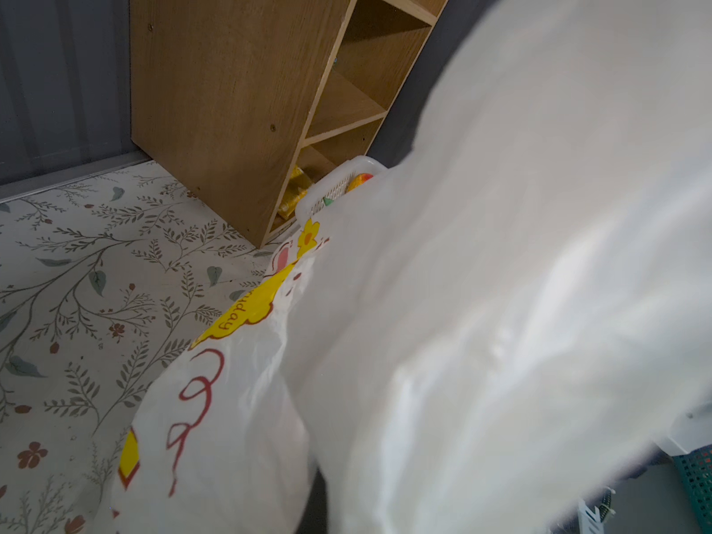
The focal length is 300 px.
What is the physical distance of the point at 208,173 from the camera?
42.0cm

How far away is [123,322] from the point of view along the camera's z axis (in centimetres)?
30.5

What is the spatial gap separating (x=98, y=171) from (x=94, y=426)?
32.3 centimetres

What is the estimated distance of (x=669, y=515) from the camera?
1.701 ft

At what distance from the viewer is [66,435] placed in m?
0.237

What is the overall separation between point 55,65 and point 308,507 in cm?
49.2

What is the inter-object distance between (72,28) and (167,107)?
0.350ft

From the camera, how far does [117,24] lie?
0.350 metres

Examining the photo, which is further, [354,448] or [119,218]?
[119,218]

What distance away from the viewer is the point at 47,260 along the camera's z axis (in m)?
0.304

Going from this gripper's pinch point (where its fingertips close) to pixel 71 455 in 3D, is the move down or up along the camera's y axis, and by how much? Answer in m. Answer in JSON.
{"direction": "down", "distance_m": 0.092}

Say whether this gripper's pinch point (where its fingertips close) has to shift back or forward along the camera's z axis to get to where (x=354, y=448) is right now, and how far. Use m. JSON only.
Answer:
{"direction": "back", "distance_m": 0.023}

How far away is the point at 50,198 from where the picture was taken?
343 millimetres

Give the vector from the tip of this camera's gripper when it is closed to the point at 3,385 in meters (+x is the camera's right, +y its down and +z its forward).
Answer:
(-0.289, 0.041, 0.142)

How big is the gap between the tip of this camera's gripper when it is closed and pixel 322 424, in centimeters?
1.8

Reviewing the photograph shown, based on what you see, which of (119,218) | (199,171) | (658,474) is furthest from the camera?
(658,474)

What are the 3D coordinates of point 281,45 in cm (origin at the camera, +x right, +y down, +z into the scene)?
(-7.6, -20.9, 30.0)

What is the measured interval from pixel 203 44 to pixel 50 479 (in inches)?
16.16

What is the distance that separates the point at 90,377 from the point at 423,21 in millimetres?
635

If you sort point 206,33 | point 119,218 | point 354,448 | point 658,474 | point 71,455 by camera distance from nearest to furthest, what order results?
1. point 354,448
2. point 71,455
3. point 206,33
4. point 119,218
5. point 658,474

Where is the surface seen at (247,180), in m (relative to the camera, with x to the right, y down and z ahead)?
(-0.147, -0.109, 0.397)

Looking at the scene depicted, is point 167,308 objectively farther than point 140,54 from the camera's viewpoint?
No

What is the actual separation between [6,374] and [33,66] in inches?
11.74

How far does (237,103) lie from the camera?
35.0 cm

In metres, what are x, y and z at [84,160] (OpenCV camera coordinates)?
(-0.391, -0.142, 0.413)

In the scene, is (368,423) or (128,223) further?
(128,223)

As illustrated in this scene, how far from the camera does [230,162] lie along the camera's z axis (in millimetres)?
394
